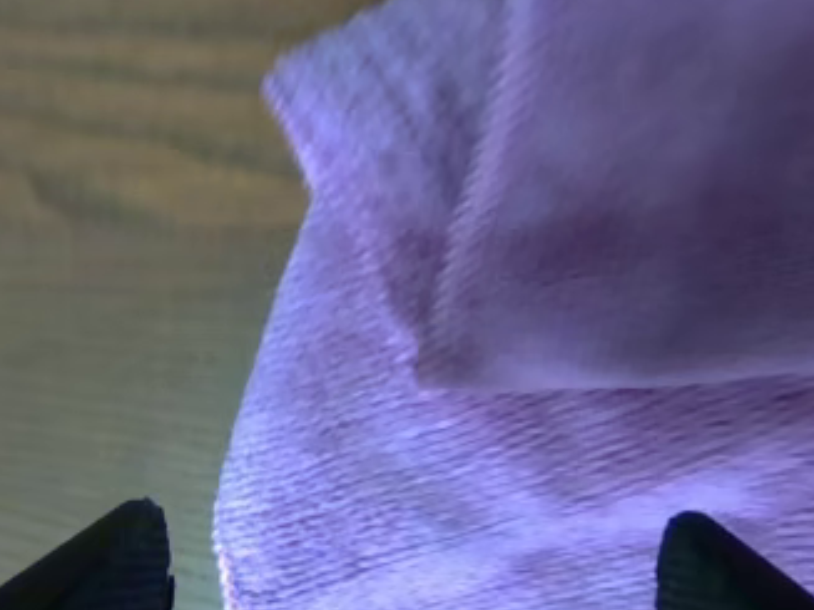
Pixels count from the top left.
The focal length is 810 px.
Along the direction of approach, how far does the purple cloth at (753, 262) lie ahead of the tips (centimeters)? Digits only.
5.1
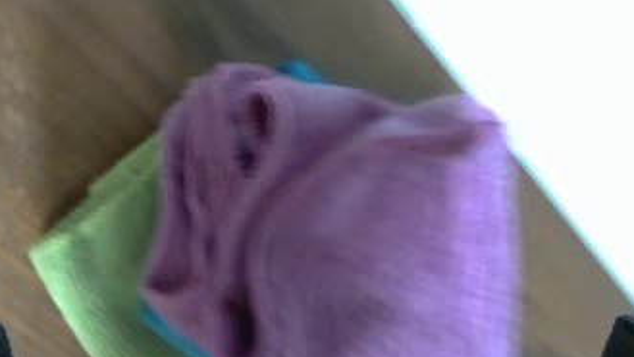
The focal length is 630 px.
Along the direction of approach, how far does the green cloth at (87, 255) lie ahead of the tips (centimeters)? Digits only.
10.5
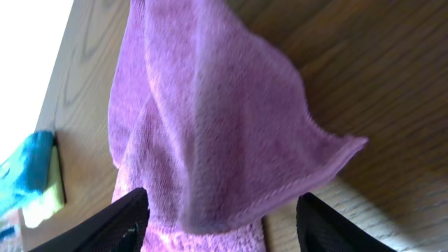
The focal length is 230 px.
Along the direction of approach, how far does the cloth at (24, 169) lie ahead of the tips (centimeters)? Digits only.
23.3
